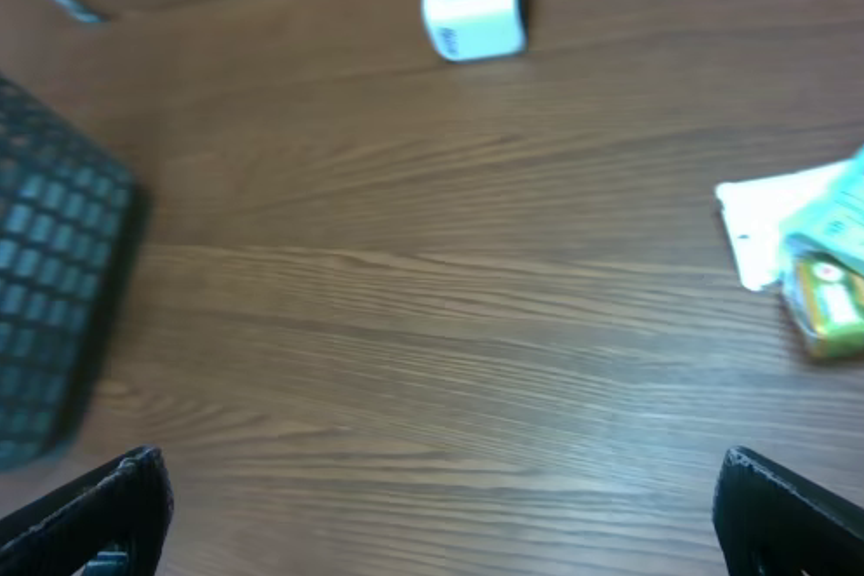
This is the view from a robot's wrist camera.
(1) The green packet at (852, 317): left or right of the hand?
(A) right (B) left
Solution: (A)
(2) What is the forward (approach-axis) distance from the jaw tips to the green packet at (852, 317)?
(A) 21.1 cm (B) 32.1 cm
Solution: (A)
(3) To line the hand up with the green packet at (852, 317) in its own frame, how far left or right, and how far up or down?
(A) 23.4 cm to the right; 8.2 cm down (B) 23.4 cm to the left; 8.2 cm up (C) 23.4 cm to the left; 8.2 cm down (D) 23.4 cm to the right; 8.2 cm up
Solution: (A)
